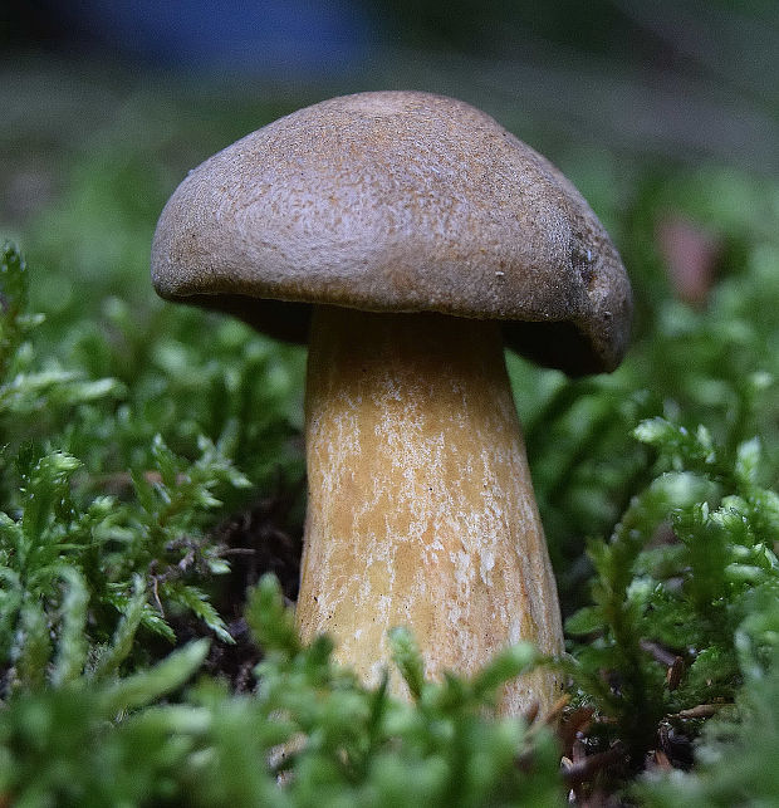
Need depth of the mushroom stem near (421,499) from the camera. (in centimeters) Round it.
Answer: 15cm.
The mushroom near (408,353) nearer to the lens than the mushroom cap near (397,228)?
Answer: No.
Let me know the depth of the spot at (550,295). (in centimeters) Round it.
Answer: 14cm.
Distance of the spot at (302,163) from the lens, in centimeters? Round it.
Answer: 14cm.
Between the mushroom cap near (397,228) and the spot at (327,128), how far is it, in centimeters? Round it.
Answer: 2cm.
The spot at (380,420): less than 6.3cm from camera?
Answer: No.
